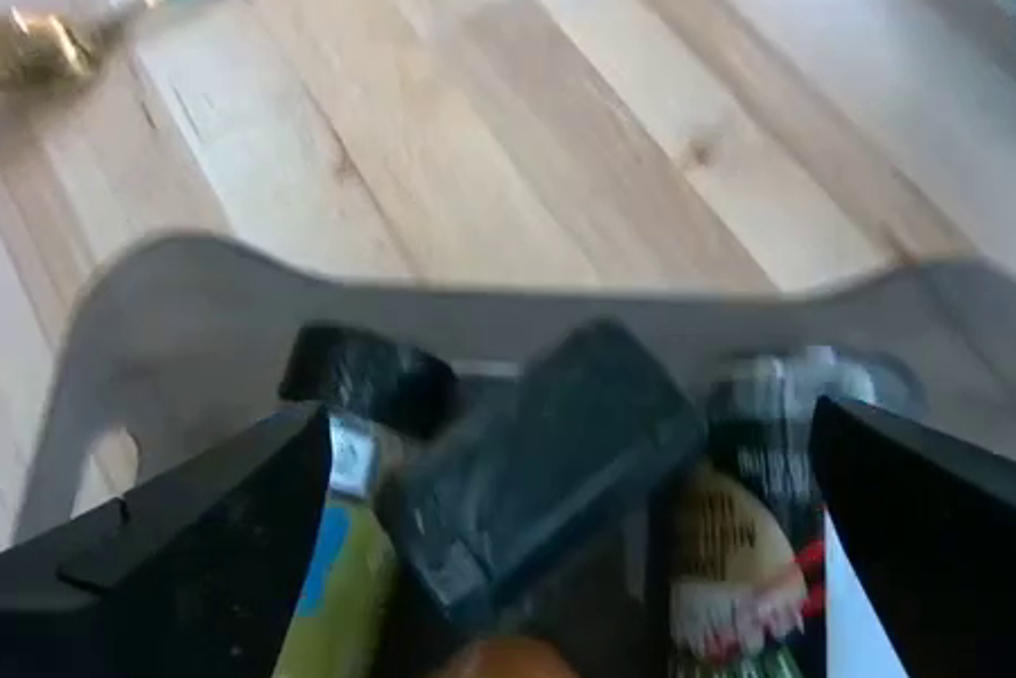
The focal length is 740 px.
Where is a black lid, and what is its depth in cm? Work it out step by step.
Location: (371, 376)
Endpoints: (291, 354), (449, 402)
Size in the image = sqrt((449 - 291)^2 + (402 - 354)^2) = 165 px
Physical size: about 4.0 cm
Depth = focal length * physical size / size in the image = 740 * 4.0 / 165 = 17.9 cm
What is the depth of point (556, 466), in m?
0.14
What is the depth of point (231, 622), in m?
0.08
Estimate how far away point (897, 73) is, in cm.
24.9
